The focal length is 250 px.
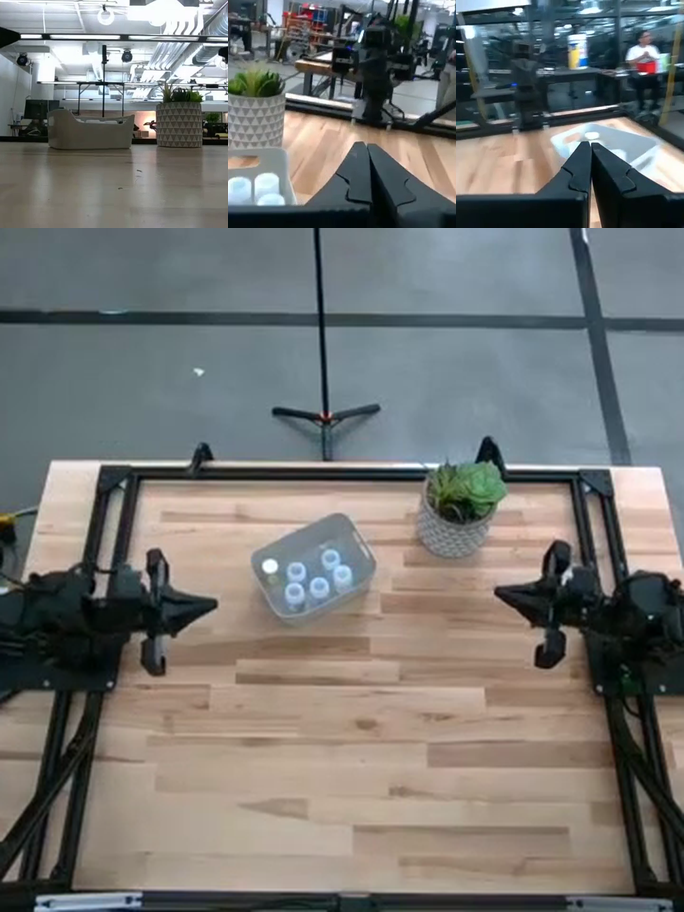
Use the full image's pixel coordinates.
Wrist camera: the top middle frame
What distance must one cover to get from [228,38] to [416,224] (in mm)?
4968

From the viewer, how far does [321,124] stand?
722mm

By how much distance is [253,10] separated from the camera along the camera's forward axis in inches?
168.24

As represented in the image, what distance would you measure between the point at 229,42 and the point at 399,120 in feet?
14.53

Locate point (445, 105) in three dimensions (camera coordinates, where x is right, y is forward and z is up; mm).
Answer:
(300, 706, 24)

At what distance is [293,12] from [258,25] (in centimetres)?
69.6

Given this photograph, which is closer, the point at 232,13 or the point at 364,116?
the point at 364,116

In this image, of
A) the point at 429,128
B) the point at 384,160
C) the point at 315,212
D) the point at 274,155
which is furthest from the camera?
the point at 429,128

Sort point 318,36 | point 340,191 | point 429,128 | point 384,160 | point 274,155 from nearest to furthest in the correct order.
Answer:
point 340,191
point 384,160
point 274,155
point 429,128
point 318,36

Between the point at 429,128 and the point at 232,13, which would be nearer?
the point at 429,128

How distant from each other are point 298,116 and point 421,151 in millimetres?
371

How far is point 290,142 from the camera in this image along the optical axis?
23.58 inches

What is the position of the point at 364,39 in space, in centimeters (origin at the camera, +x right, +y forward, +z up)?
(5.4, 58.1, 17.4)

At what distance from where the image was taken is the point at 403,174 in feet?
0.25

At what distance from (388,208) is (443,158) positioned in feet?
1.97

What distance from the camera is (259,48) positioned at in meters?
4.45

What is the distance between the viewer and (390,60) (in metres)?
0.56

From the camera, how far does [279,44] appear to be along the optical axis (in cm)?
430.1

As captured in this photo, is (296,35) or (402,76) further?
(296,35)

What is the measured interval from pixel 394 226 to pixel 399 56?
1.728 ft

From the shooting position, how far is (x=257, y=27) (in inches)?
170.96

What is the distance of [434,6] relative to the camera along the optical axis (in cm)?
340.9

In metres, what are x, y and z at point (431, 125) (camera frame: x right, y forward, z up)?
(0.276, 0.751, -0.035)
